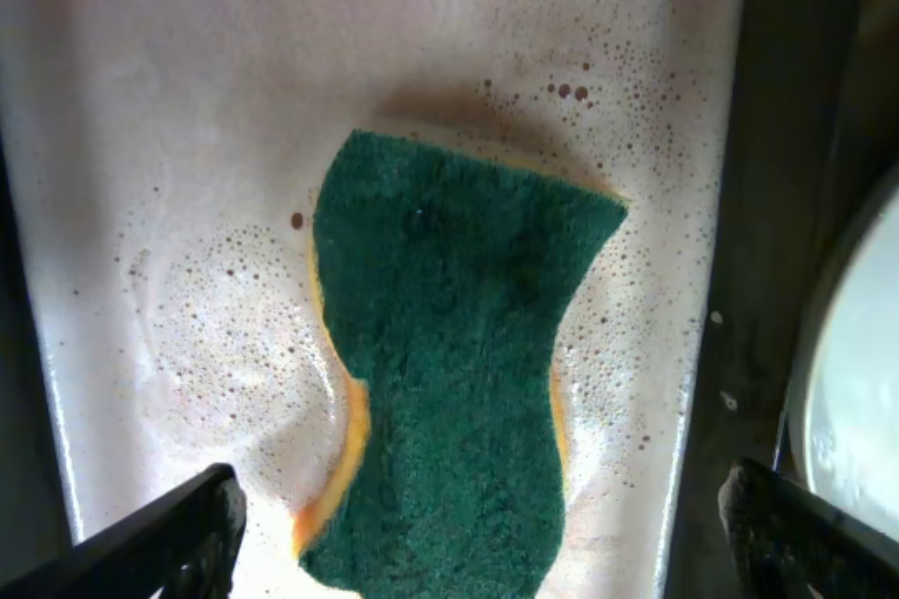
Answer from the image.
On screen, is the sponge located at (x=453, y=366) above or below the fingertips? Above
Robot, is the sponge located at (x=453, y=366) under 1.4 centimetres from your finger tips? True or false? False
